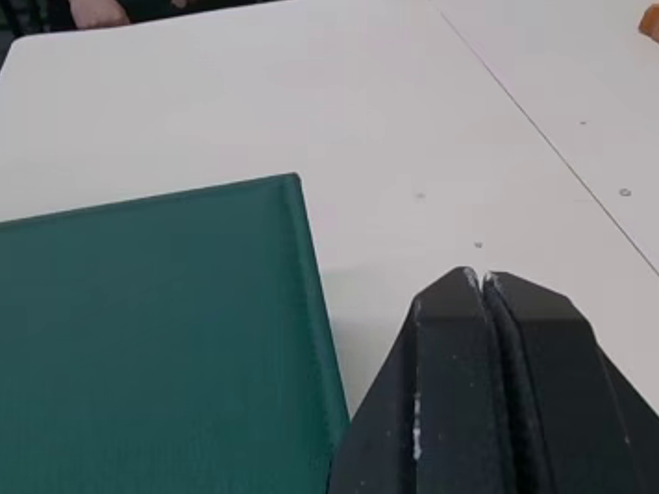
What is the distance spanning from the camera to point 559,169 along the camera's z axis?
1.407 feet

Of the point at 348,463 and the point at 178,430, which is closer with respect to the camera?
the point at 348,463

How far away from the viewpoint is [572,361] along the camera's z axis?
0.070 meters

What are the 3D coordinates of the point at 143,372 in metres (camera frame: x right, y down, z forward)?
(-0.058, 0.039, 0.238)

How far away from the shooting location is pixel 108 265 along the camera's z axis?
0.284 m

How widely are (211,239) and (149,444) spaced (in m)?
0.095

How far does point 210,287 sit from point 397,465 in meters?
0.207

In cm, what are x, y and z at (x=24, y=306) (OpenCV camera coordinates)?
(-10.7, 2.1, 27.3)

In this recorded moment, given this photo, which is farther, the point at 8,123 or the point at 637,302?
the point at 8,123

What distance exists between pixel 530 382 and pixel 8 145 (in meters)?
0.546

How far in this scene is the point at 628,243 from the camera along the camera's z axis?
0.367m

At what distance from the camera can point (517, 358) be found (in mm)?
72

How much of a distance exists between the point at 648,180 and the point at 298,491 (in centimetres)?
30.7

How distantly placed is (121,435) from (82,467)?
13 millimetres

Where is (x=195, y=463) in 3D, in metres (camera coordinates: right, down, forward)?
(-0.036, 0.059, 0.207)

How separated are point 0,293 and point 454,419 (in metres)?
0.251

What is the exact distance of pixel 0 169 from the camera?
20.47 inches

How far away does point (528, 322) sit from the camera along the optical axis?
0.246ft

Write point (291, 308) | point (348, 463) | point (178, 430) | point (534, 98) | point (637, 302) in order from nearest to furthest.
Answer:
point (348, 463), point (178, 430), point (291, 308), point (637, 302), point (534, 98)

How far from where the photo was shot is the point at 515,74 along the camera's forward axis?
532mm

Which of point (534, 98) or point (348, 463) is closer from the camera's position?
point (348, 463)

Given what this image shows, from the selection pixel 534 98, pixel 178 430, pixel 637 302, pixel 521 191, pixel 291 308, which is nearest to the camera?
pixel 178 430

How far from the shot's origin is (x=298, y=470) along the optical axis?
199 millimetres
